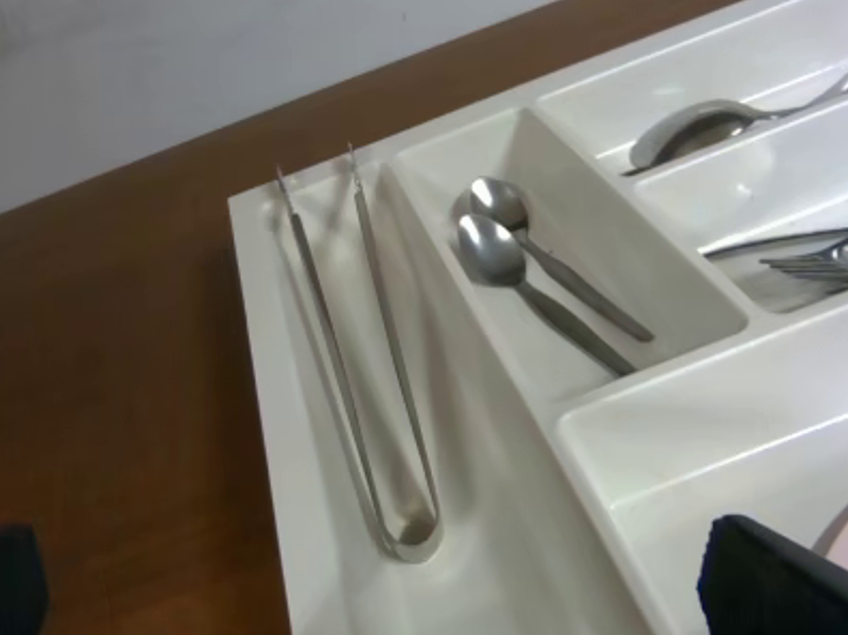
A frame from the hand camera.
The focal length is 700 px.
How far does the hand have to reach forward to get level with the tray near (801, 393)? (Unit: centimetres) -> Looks like 13.6 centimetres.
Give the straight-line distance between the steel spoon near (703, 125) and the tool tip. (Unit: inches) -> The fingertips are 14.5 inches from the steel spoon near (703, 125).
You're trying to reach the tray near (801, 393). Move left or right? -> right
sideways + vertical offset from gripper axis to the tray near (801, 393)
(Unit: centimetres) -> The in-plane displacement from the gripper axis to the tray near (801, 393) amounts to 15.0 centimetres right and 6.2 centimetres down.
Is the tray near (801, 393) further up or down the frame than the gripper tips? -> In the frame, the tray near (801, 393) appears further up.
